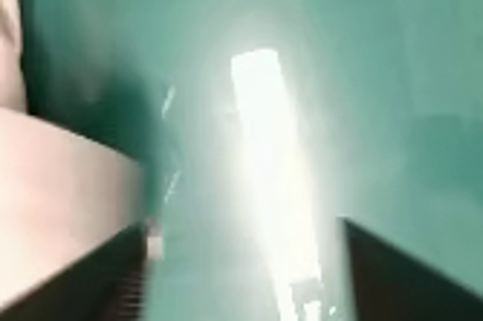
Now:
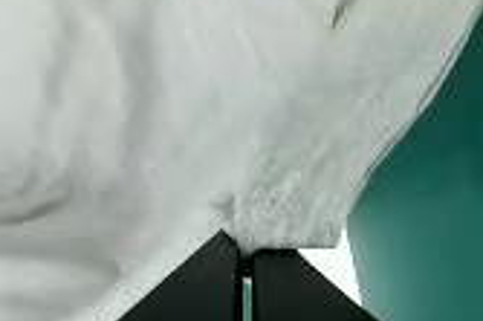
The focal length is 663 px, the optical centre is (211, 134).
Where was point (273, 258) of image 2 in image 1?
on the gripper
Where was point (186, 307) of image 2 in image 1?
on the gripper
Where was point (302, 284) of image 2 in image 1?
on the gripper
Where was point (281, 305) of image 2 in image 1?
on the gripper
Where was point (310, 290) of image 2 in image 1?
on the gripper
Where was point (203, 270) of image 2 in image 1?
on the gripper
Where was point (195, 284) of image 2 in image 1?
on the gripper
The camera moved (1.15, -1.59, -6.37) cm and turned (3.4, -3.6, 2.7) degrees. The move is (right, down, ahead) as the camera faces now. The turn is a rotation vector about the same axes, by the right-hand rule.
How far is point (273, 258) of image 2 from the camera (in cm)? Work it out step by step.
Same point in image 1: it moves with the camera, so can't triangulate
Depth by eye ≈ 13.8 cm
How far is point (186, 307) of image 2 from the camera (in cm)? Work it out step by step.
Same point in image 1: it moves with the camera, so can't triangulate
Depth by eye ≈ 11.5 cm
